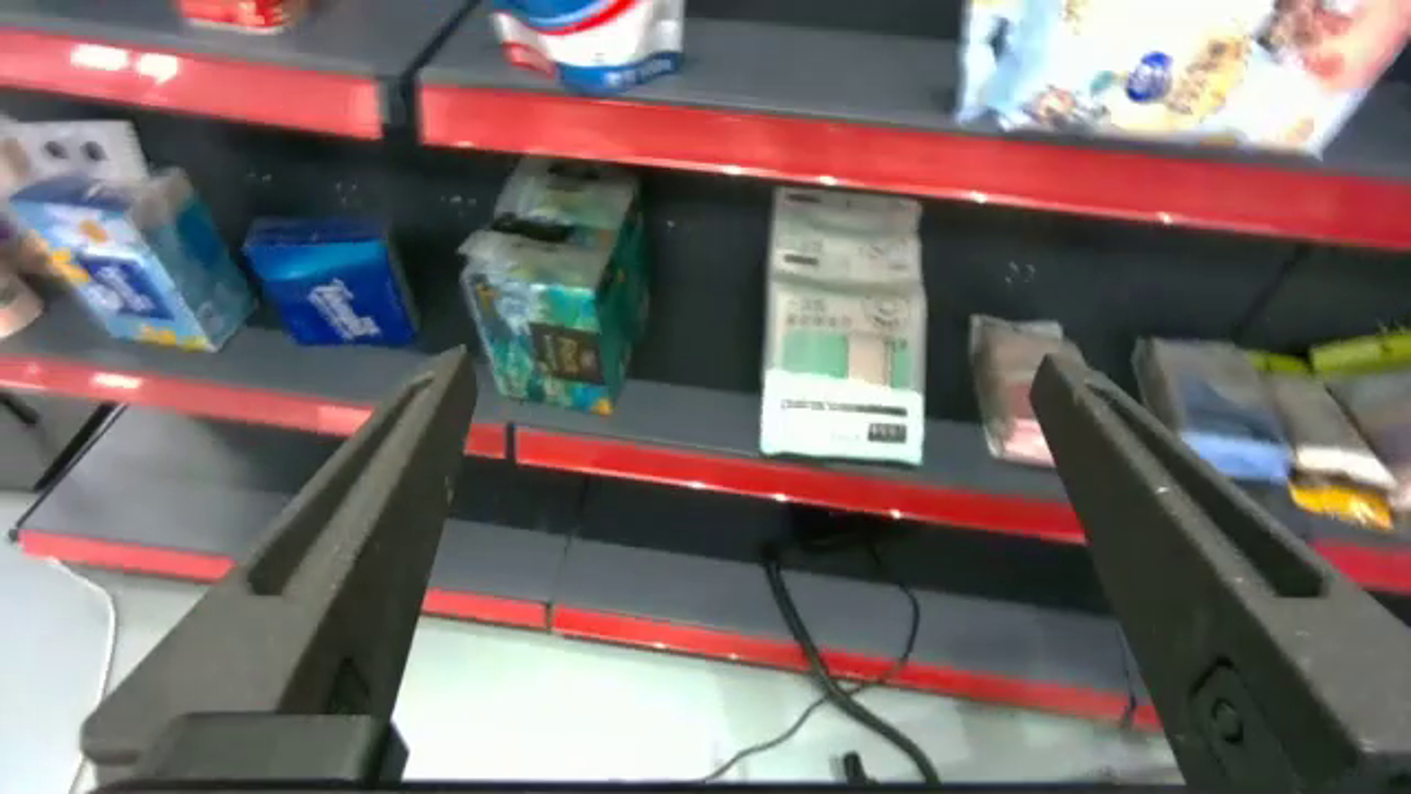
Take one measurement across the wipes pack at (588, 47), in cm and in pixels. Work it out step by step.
Real size ≈ 12.9 cm
Endpoints: (503, 47), (680, 47)
Size in the image = 680 - 503 = 177 px
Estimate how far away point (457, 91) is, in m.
0.514
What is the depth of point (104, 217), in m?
0.795
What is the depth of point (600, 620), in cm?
109.0
